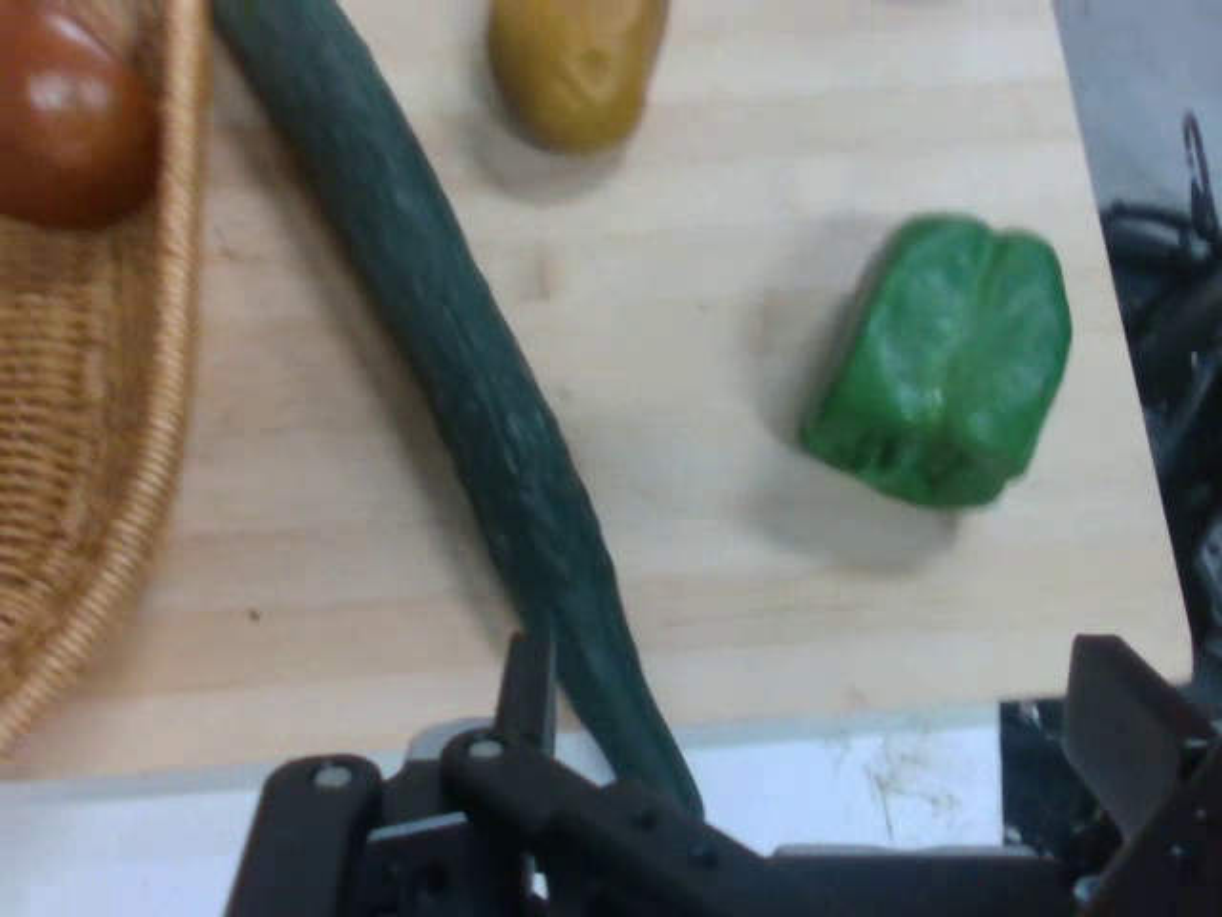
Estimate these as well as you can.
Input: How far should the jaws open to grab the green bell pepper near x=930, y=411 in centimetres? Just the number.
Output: 5.9
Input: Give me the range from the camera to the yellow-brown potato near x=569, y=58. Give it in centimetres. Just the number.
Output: 36.5
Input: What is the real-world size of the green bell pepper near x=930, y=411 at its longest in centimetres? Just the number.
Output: 8.5
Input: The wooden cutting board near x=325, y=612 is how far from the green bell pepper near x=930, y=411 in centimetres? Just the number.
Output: 19.3
